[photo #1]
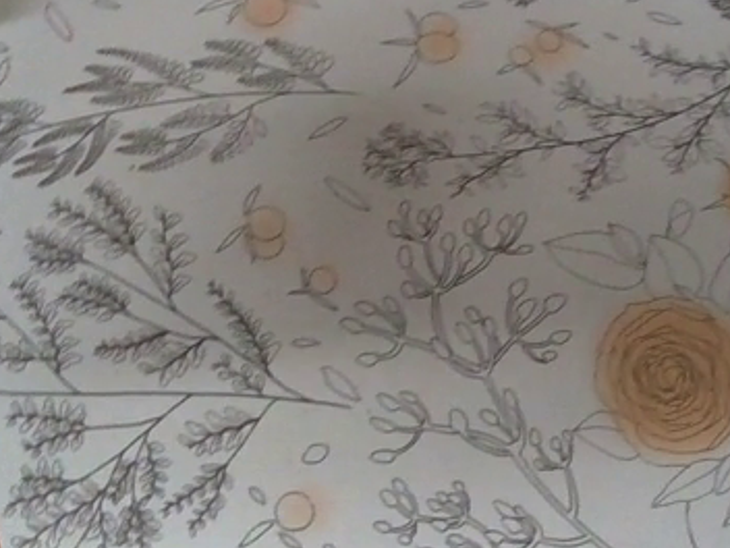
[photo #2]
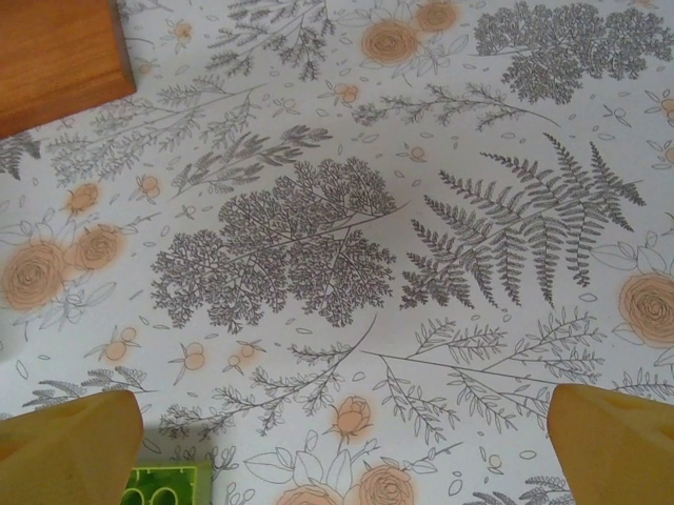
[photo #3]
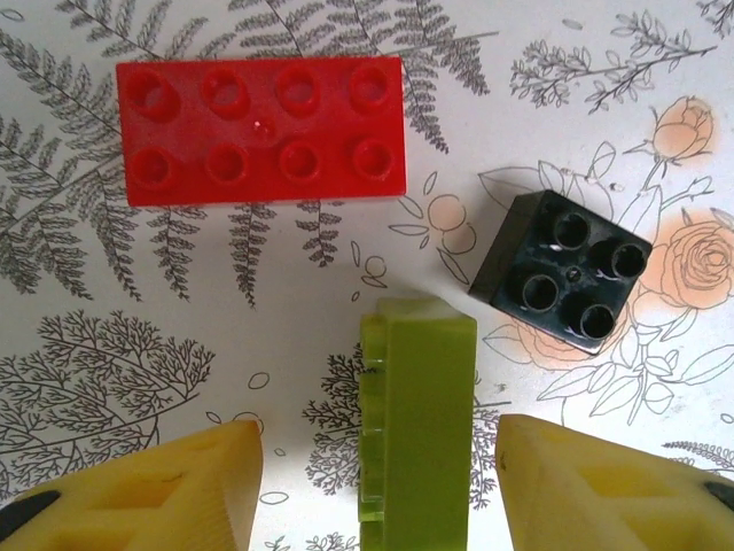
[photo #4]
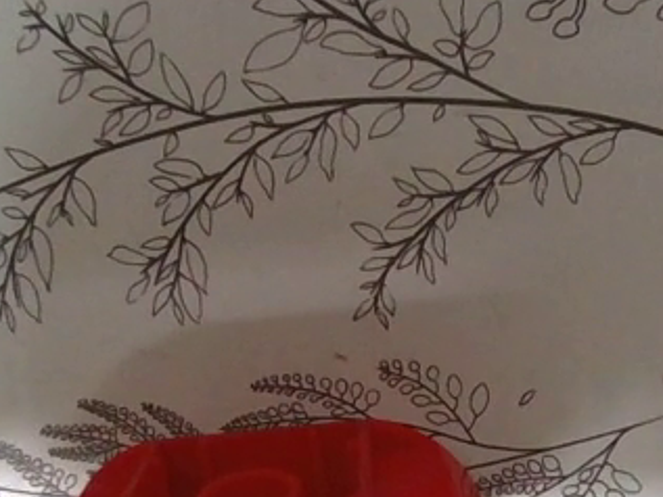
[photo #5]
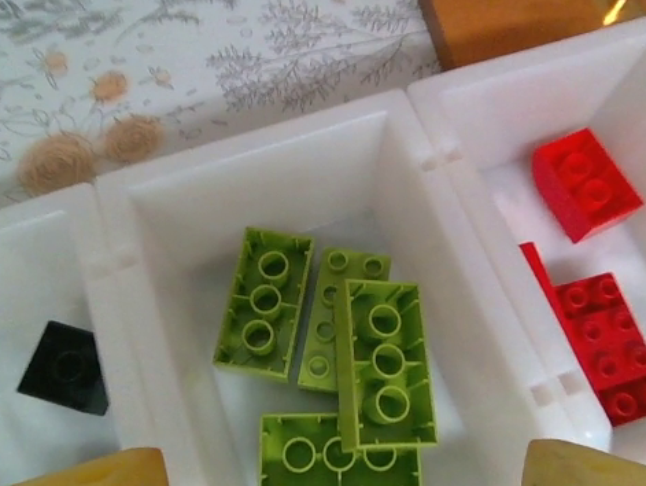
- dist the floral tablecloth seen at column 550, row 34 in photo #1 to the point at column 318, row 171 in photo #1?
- about 74 mm
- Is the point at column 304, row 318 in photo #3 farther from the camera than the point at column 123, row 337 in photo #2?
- nope
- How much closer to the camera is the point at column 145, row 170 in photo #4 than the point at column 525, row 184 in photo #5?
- 166 mm
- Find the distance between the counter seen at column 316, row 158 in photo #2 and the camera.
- about 266 mm
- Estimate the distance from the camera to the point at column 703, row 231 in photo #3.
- about 130 mm
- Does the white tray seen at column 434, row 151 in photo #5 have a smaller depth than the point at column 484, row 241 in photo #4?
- nope
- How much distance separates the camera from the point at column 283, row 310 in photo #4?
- about 115 mm
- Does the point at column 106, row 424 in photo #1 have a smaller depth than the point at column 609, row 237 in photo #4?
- nope
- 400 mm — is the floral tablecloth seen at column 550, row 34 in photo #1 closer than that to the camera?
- yep
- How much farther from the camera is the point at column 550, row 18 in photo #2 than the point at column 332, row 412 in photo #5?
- 56 mm
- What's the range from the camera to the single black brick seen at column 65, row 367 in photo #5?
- about 222 mm
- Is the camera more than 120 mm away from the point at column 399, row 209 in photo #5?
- yep
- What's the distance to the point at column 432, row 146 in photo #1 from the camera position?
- about 210 mm
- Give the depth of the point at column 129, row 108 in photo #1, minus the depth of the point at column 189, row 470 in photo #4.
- 99 mm
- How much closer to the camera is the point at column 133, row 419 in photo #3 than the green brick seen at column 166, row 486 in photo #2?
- 68 mm
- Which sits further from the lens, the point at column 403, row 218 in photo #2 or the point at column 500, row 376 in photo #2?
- the point at column 403, row 218 in photo #2
